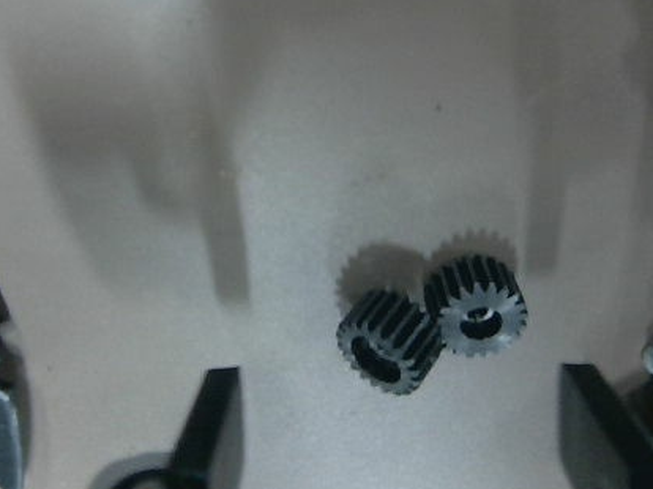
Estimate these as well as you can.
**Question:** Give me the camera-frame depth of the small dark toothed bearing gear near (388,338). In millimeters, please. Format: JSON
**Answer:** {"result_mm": 158}

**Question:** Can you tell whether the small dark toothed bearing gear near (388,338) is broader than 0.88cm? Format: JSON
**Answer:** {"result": true}

